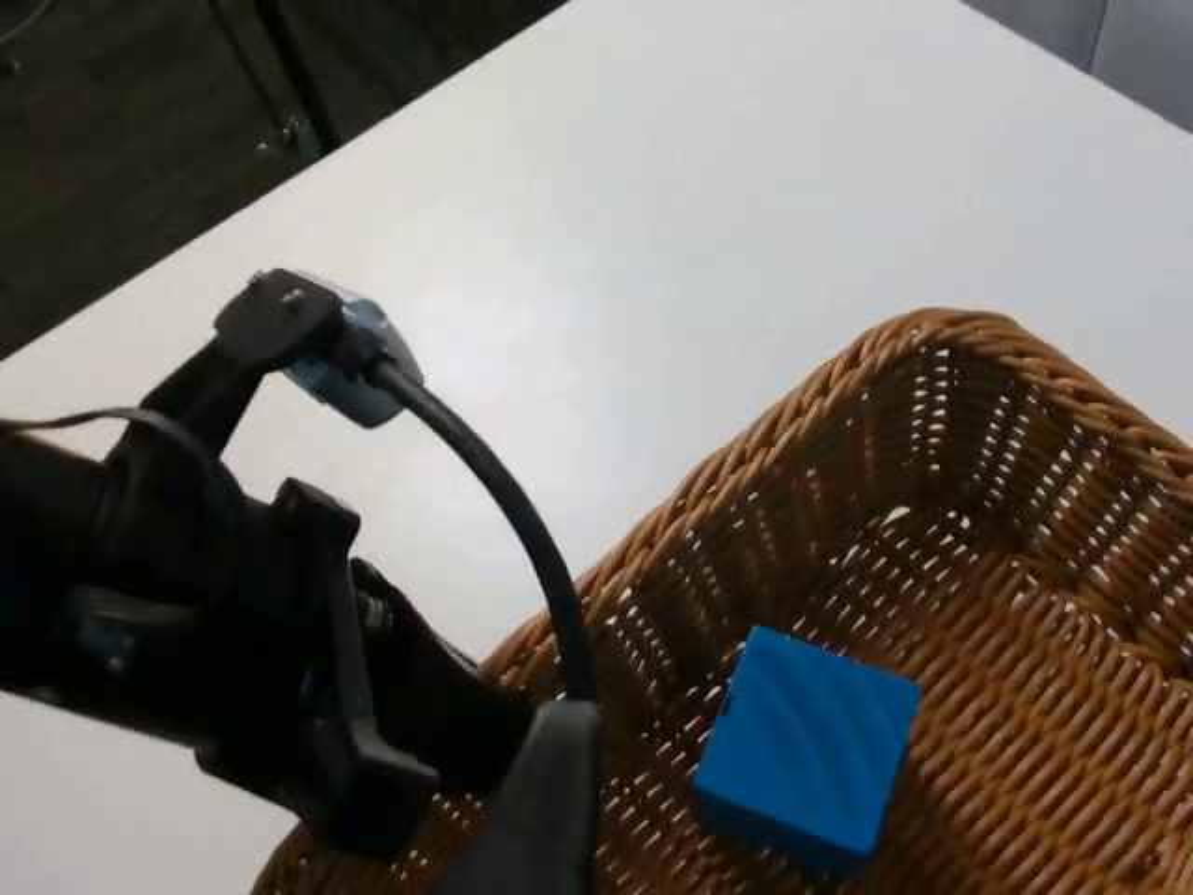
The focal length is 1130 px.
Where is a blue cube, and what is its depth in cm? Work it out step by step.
Position in the image: (806, 746)
Endpoints: (715, 723), (892, 788)
Apparent size = √((892 − 715)² + (788 − 723)²) = 189 px
Physical size ≈ 5.2 cm
Depth = focal length × physical size / apparent size = 1130 × 5.2 / 189 = 31.1 cm
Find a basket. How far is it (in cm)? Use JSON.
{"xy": [951, 511], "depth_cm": 45.2}
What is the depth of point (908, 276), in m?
0.57
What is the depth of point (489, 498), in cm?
53.6
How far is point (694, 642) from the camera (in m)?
0.40
